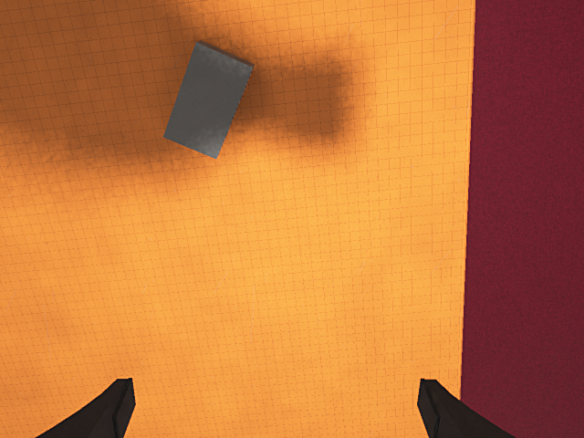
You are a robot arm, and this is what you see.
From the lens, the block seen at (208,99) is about 14 inches away.
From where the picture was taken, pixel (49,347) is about 19 inches away.
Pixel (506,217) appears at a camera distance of 56 inches.
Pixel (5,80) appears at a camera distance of 15 inches.
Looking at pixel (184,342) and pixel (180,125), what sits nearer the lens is pixel (180,125).
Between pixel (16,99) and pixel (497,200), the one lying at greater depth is pixel (497,200).
